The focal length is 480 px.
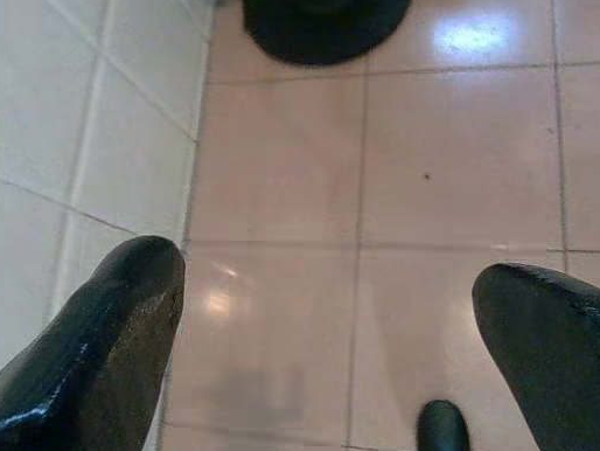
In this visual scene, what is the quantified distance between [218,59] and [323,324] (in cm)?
50.4

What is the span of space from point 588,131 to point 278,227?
1.579ft

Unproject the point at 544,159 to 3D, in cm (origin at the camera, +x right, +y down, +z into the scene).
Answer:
(35.7, -9.6, 69.4)

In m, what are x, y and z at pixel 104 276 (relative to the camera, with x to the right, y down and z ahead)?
(-0.032, 0.008, 0.079)

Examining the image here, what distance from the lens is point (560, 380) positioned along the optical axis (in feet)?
0.245

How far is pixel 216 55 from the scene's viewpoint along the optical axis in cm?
86.5

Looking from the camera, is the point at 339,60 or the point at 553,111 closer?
the point at 553,111

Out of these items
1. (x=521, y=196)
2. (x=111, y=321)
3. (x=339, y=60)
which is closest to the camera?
(x=111, y=321)

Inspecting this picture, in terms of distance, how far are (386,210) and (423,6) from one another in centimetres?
36.6

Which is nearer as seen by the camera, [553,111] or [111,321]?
[111,321]

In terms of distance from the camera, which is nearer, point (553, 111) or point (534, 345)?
point (534, 345)

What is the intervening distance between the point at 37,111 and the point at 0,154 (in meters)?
0.064

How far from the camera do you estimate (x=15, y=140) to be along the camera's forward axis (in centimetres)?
45.0

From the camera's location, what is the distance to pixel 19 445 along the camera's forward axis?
0.177 ft

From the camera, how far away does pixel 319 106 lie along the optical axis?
0.813 metres

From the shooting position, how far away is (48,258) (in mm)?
484

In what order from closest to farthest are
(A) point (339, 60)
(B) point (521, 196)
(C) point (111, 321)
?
(C) point (111, 321)
(B) point (521, 196)
(A) point (339, 60)

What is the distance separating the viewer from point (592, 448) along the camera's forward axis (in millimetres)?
68

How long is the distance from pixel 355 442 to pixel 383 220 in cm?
32.2

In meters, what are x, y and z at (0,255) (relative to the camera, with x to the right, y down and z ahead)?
(-0.269, 0.027, 0.432)

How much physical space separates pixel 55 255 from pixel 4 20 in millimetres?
222

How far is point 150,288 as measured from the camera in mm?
81

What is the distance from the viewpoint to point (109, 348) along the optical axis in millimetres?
65
